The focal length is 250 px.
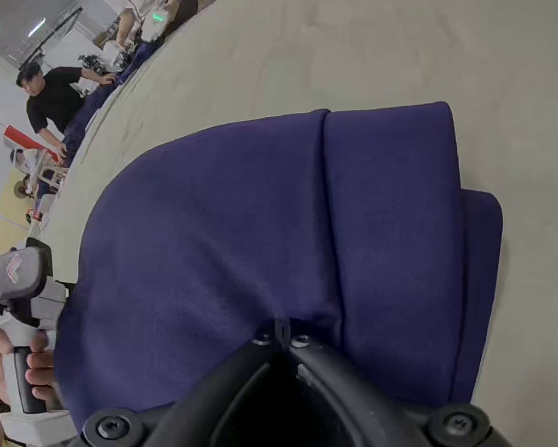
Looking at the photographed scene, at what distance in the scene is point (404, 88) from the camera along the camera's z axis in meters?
0.14

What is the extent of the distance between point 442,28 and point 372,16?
0.08 metres

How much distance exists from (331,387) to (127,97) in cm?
87.8

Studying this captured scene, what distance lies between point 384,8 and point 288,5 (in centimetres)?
18.5

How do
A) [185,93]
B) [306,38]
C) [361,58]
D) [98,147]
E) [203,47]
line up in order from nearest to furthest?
1. [361,58]
2. [306,38]
3. [185,93]
4. [203,47]
5. [98,147]

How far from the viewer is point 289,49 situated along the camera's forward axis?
0.23 metres

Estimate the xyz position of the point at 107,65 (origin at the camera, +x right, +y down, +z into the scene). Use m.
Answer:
(-2.862, -2.552, 2.936)

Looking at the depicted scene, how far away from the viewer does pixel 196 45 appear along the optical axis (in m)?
0.43

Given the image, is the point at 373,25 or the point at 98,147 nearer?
the point at 373,25

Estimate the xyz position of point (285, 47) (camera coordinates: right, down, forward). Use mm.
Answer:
(6, -192, 231)

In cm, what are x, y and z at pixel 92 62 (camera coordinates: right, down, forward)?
(-303.4, -252.4, 271.8)

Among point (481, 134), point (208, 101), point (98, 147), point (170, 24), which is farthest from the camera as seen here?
point (170, 24)

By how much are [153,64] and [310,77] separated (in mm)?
728

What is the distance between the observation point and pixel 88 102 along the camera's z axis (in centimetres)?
151.5

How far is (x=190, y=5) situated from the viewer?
3.034 ft

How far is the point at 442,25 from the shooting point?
0.13 m

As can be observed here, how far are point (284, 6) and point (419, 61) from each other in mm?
285

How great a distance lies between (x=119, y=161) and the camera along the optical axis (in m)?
0.39

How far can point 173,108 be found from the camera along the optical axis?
0.33 meters

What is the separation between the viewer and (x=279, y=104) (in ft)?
0.64

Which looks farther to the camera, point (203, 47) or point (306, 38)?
point (203, 47)

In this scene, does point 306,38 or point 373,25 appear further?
point 306,38

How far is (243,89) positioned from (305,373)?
25.6 centimetres
